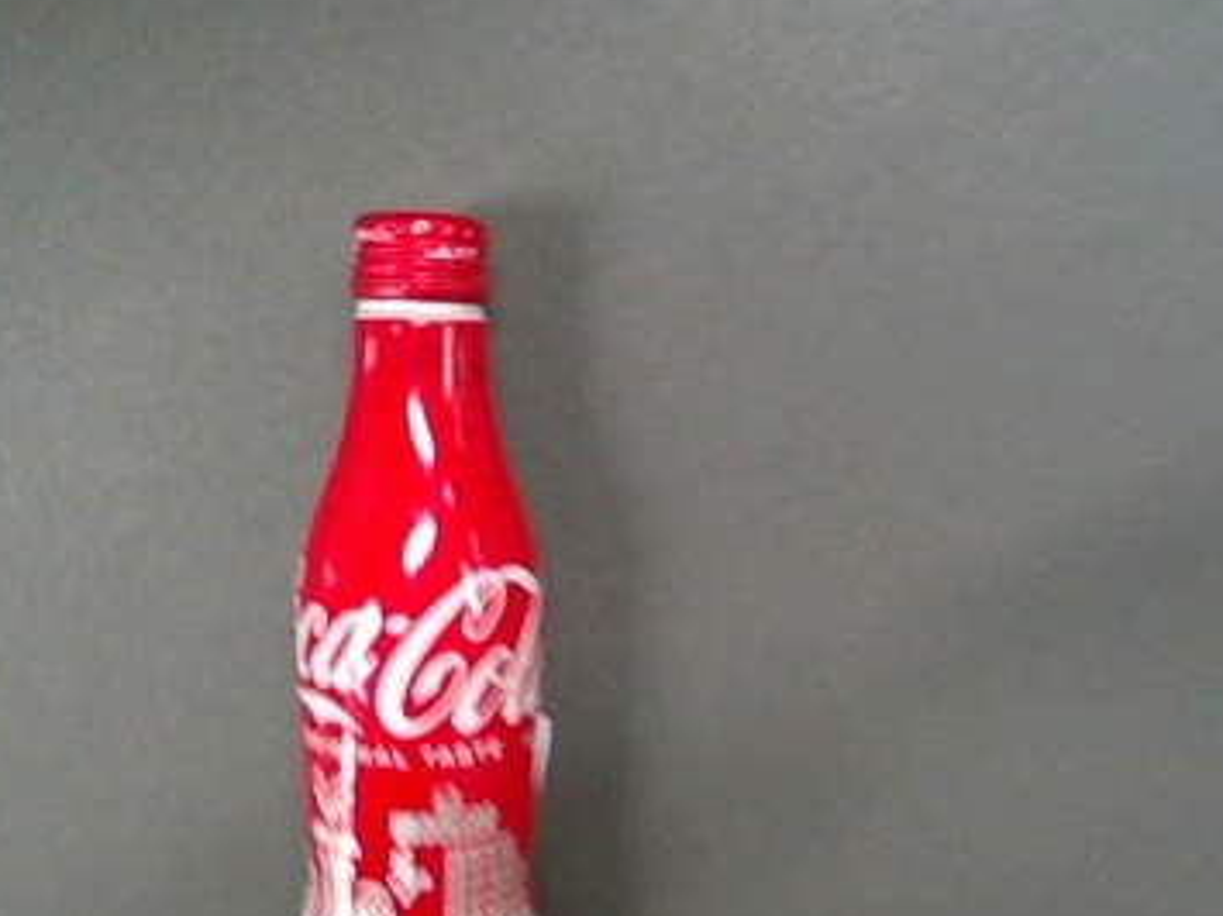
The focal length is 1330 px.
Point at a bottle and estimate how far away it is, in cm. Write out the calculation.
Pixel: (422, 569)
Edge pixels: (298, 662), (540, 655)
Apparent span = sqrt((540 - 298)**2 + (662 - 655)**2) = 242 px
Physical span ~ 4.9 cm
Distance = focal length * physical span / apparent span = 1330 * 4.9 / 242 = 26.9 cm
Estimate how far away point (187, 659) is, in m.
0.314
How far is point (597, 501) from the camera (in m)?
0.301
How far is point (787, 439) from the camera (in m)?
0.296
